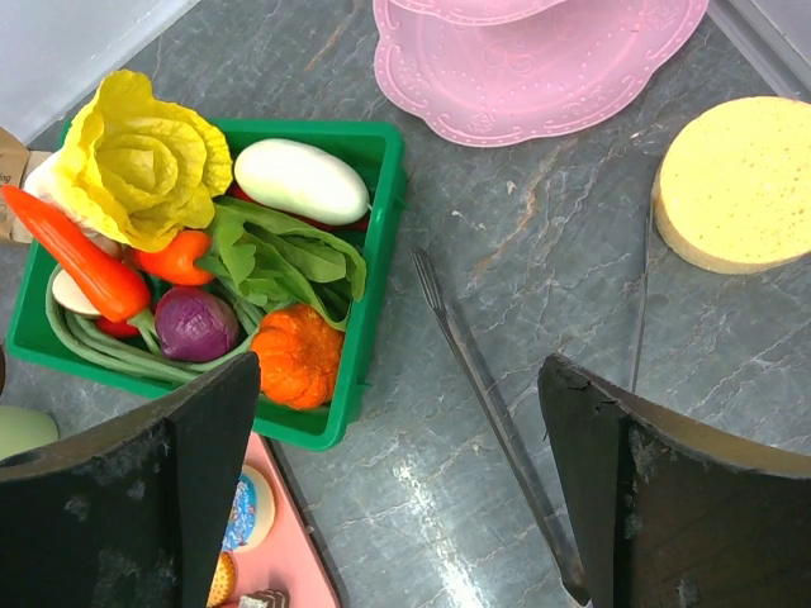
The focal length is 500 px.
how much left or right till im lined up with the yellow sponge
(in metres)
right: 0.215 meters

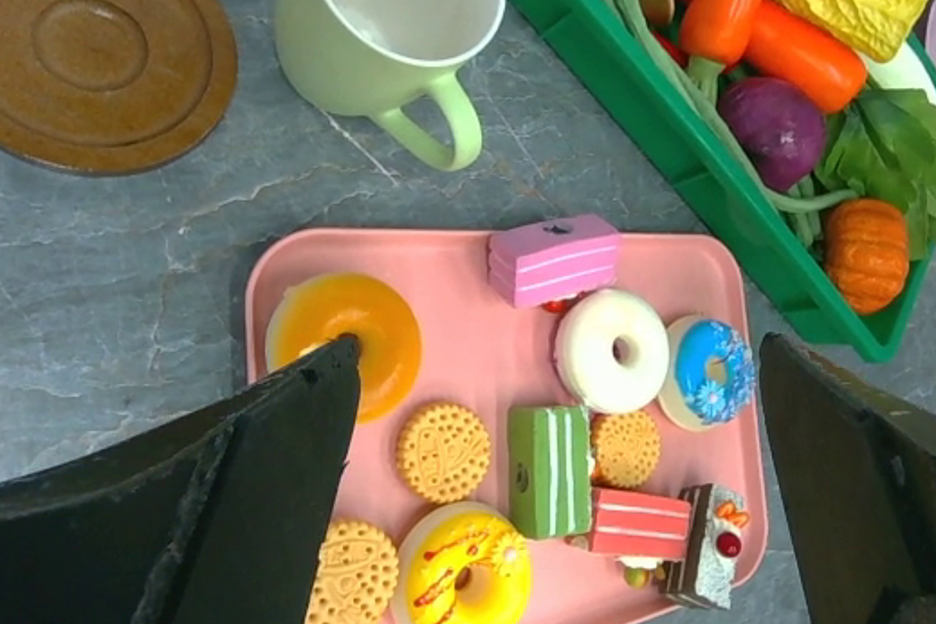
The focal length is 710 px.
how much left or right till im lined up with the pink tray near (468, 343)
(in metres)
left: 0.049 meters

